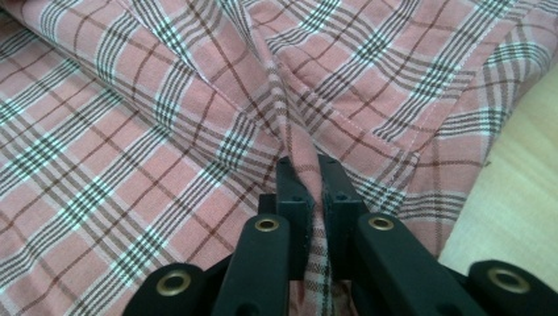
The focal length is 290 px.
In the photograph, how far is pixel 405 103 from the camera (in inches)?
4.77

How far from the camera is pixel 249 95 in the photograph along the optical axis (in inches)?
4.74

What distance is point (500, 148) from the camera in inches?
4.54

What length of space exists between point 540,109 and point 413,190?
0.280 feet

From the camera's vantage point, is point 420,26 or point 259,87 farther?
point 420,26

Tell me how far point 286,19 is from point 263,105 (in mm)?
66

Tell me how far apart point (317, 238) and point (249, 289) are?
0.038 m

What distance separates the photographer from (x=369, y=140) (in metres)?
0.108

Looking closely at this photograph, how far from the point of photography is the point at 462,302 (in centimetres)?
4.9

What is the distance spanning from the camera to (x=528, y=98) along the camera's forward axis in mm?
120

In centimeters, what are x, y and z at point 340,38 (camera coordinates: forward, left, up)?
(14.3, -3.1, 6.0)

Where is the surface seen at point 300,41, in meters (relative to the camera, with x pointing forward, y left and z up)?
(0.143, -0.011, 0.058)

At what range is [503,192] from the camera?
11.6cm

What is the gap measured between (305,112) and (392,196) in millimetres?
48

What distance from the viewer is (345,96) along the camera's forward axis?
0.404ft

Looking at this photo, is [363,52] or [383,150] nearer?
[383,150]

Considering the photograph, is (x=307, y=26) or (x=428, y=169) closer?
(x=428, y=169)
